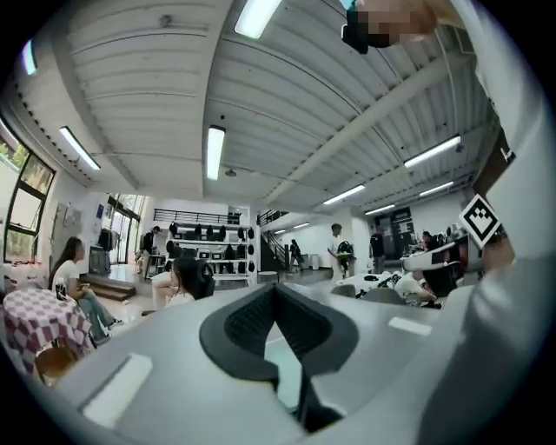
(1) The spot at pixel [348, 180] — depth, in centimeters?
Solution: 332.6 cm
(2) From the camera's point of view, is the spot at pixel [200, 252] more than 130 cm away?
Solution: Yes
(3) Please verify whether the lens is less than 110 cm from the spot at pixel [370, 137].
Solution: No
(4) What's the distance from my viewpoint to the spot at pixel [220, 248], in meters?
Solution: 3.060 m
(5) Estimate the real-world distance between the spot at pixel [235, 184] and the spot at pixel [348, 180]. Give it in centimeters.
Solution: 311.2 cm
